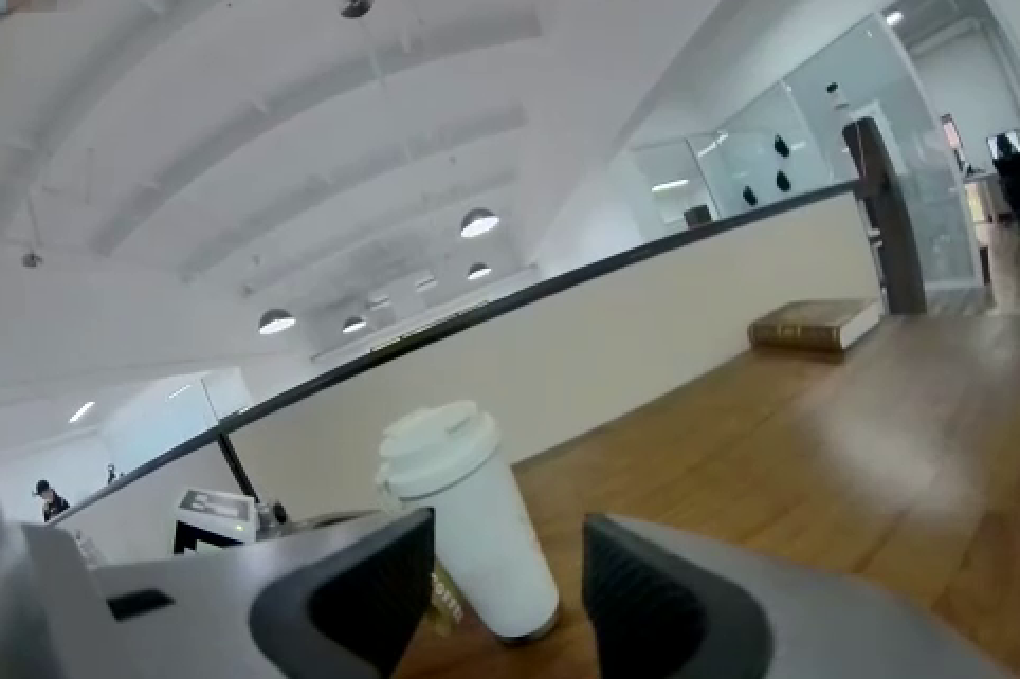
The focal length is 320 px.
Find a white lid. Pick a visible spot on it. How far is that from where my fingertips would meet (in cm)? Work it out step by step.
Where the fingertips would meet: at (489, 505), depth ≈ 10.7 cm
White lid: at (430, 449), depth ≈ 17.6 cm
Ahead = object depth − fingertip depth = 17.6 − 10.7 = 6.9 cm
Right of the fingertips ≈ -3.8 cm
Down from the fingertips ≈ 0.1 cm
Straight-line distance = √(ahead² + right² + down²) = √(6.9² + (-3.8)² + 0.1²) = 7.9 cm
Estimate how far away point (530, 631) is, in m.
0.199
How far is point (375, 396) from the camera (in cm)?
52.3
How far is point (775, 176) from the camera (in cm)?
268.4
